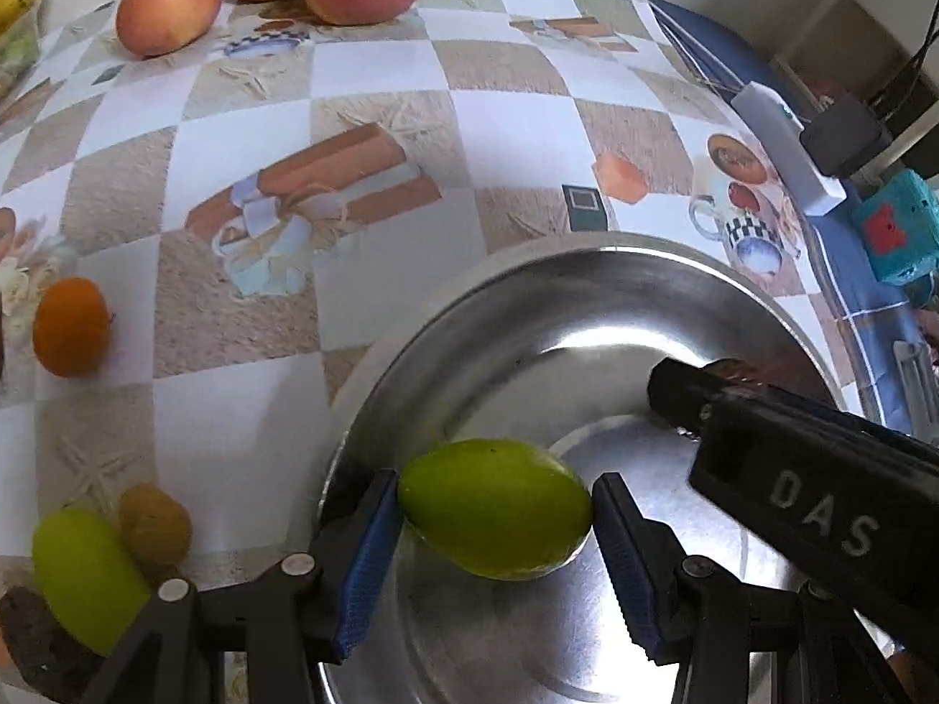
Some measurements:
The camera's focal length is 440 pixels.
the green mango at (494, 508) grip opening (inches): 2
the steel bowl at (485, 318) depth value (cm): 14
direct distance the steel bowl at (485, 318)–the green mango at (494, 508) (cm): 6
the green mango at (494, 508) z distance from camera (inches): 4
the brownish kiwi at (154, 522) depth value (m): 0.09
